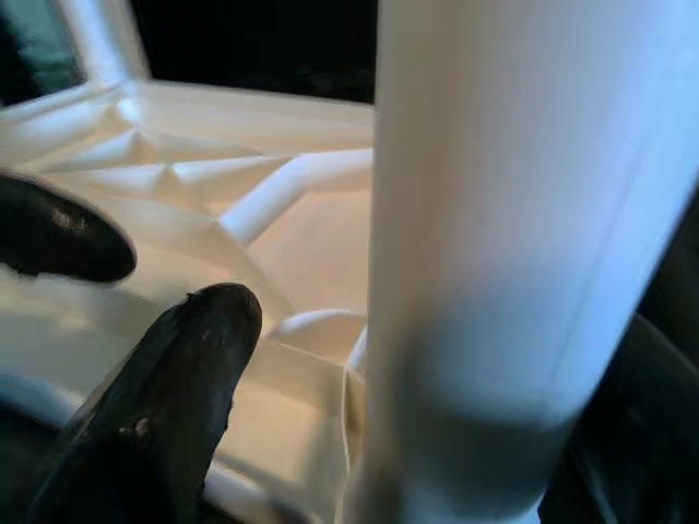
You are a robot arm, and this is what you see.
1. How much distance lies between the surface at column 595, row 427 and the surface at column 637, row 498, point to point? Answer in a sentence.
The vector from the surface at column 595, row 427 to the surface at column 637, row 498 has a length of 1.0 centimeters.
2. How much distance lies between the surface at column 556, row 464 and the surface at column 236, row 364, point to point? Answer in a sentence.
The vector from the surface at column 556, row 464 to the surface at column 236, row 364 has a length of 5.6 centimeters.
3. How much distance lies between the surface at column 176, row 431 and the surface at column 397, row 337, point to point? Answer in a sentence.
The vector from the surface at column 176, row 431 to the surface at column 397, row 337 has a length of 3.4 centimeters.
